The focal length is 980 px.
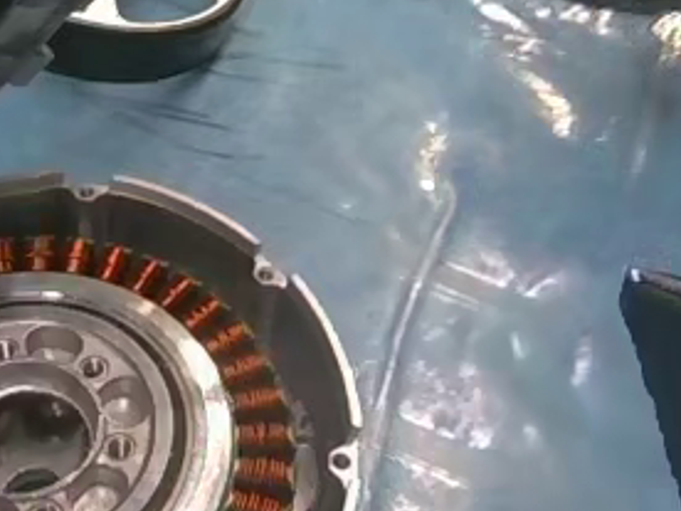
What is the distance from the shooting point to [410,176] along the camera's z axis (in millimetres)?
226

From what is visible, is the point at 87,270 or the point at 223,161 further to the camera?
the point at 223,161

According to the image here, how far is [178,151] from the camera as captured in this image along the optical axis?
217 millimetres

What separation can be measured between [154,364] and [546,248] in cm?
10.5

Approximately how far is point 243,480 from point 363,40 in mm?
151

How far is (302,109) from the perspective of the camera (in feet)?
0.768

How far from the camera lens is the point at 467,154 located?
0.766 ft

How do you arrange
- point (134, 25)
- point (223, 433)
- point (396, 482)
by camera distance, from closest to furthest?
point (223, 433)
point (396, 482)
point (134, 25)

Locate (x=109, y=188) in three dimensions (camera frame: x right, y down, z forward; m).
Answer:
(-0.037, -0.011, 0.156)

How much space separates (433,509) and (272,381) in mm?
46

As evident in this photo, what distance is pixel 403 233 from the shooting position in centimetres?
21.4

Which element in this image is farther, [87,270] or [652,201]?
[652,201]

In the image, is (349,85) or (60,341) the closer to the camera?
(60,341)

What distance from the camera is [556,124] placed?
0.805ft

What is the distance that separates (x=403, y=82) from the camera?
247mm

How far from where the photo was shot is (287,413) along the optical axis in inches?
5.60

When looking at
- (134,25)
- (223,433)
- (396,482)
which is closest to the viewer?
(223,433)

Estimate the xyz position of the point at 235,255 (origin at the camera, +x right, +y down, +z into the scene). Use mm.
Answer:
(-17, 0, 153)

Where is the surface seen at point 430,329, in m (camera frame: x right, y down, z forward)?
(0.017, 0.015, 0.198)

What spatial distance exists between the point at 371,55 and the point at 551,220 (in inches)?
2.50

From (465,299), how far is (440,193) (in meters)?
0.030

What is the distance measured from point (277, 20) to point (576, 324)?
0.110 meters

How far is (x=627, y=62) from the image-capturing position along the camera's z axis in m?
0.267
